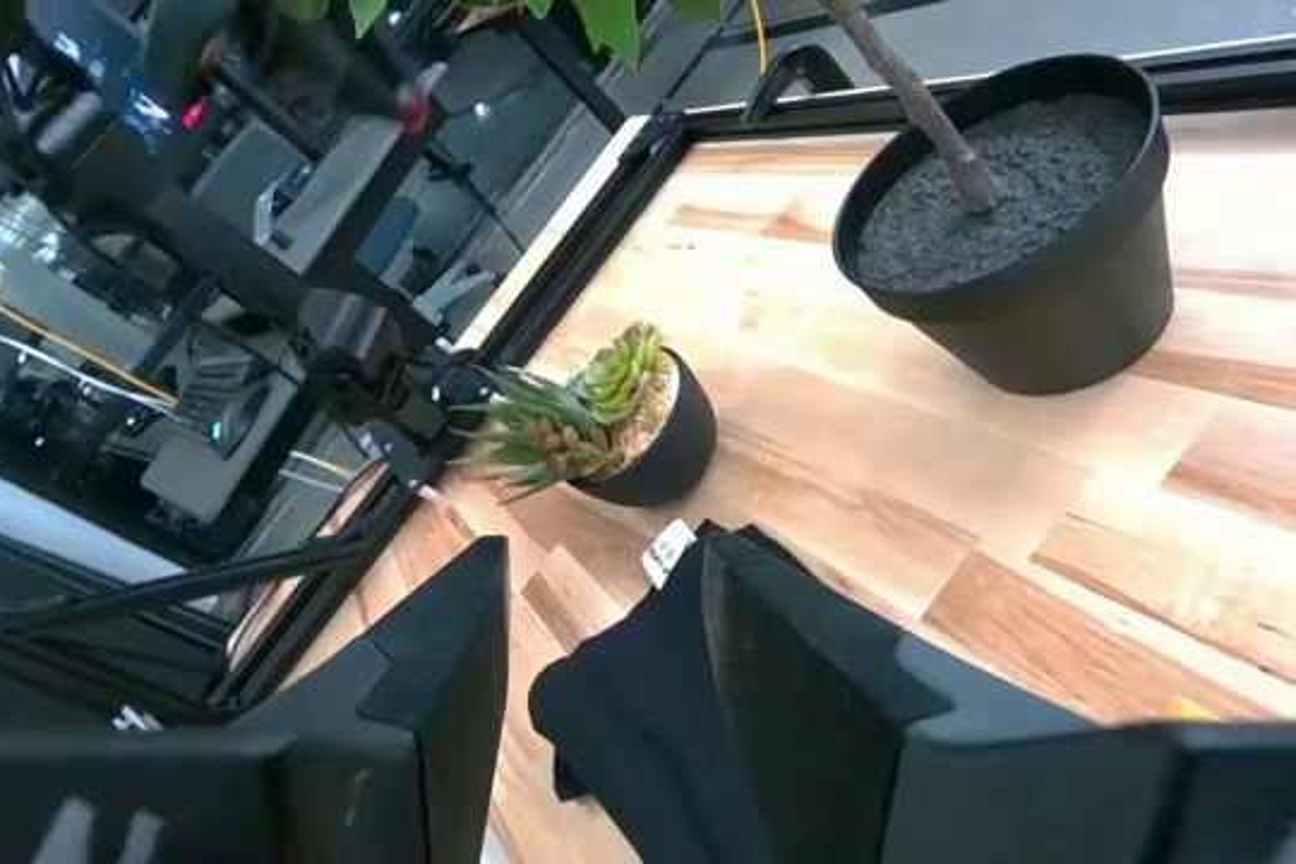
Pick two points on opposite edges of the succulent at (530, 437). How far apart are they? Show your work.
True size ≈ 6.7 cm
Edges: (503, 481), (564, 387)
Apparent size = √((564 − 503)² + (481 − 387)²) = 112 px
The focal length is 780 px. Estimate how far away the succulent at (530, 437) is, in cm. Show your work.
Depth = focal length × true size / apparent size = 780 × 6.7 / 112 = 46.7 cm
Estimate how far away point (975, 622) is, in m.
0.312
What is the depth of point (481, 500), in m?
0.658
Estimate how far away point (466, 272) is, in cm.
359.2
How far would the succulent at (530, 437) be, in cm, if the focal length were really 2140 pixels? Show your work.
Depth = focal length × true size / apparent size = 2140 × 6.7 / 112 = 128.0 cm
